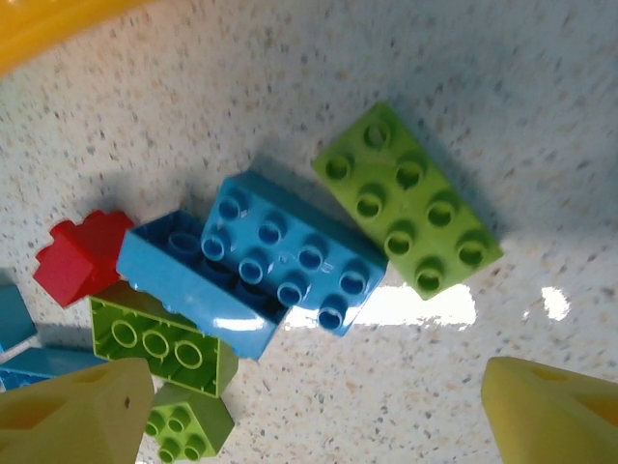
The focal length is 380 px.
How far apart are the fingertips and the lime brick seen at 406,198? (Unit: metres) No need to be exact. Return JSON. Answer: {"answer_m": 0.06}
